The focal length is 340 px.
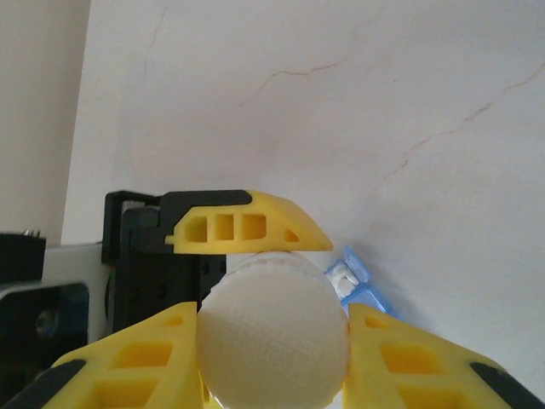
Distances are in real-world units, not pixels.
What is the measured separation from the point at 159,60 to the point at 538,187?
429mm

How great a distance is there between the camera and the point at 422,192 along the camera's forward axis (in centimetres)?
25.4

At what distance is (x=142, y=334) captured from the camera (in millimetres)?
74

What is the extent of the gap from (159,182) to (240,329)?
38.8 centimetres

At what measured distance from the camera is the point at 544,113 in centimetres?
21.2

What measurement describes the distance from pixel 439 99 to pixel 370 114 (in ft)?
0.17

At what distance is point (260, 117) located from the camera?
0.34 m

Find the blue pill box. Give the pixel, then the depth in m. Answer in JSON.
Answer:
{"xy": [352, 285], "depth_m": 0.269}

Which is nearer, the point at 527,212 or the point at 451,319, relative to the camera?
the point at 527,212

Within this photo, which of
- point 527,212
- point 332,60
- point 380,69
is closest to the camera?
point 527,212

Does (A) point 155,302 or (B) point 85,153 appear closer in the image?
(A) point 155,302

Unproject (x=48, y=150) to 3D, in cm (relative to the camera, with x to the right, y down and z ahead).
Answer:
(-41.1, -10.0, 61.4)

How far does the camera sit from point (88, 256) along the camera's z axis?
14.8 cm

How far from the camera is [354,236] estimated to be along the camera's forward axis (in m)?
0.29

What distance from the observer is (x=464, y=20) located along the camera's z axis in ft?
0.78

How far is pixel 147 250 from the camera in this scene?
141mm

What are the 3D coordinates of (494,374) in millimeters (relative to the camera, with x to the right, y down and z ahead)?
(40, 31, 60)

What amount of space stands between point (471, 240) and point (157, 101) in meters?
0.39
